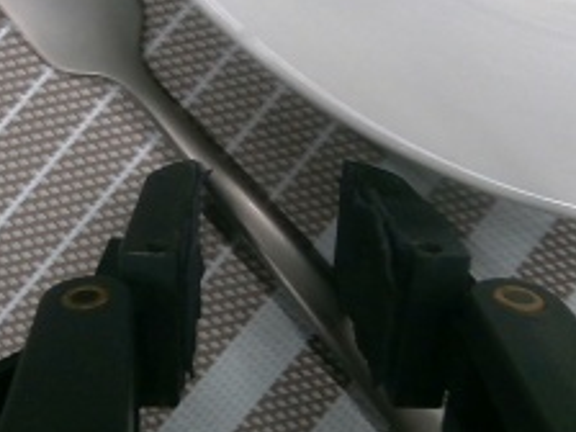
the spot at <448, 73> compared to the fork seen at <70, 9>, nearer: The spot at <448, 73>.
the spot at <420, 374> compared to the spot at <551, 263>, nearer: The spot at <420, 374>.
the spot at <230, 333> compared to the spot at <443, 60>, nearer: The spot at <443, 60>.
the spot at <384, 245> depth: 0.076m.
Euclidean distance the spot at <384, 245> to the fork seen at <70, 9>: 0.079m.
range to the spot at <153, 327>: 0.071m.
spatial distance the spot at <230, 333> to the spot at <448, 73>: 0.062m.
